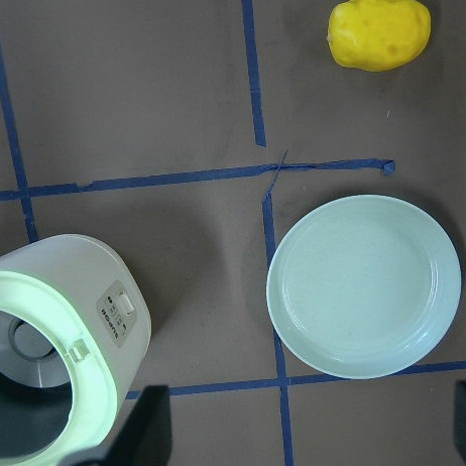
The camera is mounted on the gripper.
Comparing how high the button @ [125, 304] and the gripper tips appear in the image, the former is higher.
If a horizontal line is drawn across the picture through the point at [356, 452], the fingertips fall above it.
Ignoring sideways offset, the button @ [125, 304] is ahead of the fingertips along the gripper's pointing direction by 27cm.
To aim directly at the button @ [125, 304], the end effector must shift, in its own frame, down.
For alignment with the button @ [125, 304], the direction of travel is left.
